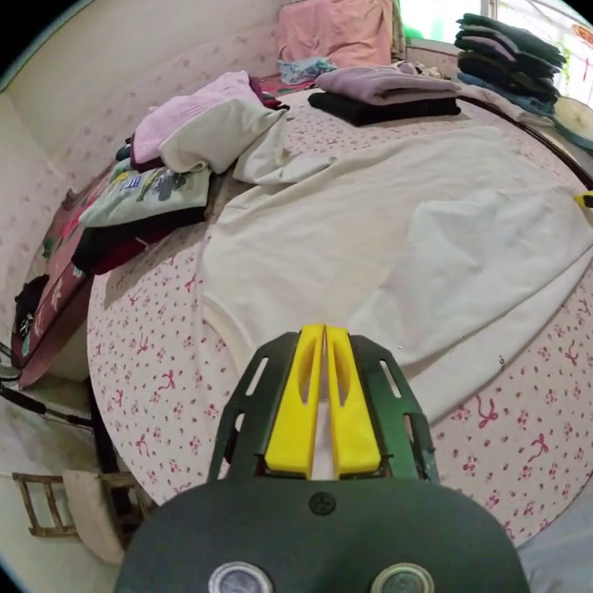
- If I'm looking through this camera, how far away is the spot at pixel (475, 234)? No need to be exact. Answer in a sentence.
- It's 0.21 m away.
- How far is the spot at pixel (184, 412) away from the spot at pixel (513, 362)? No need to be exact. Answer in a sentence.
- That's roughly 0.35 m.
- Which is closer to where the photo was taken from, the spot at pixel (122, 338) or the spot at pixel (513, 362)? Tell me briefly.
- Closer: the spot at pixel (513, 362)
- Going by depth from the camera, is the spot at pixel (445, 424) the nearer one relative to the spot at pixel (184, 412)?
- yes
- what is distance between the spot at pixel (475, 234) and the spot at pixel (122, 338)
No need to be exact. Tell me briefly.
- Looks like 0.51 m.
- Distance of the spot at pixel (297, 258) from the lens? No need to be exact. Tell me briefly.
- Maybe 0.26 m.
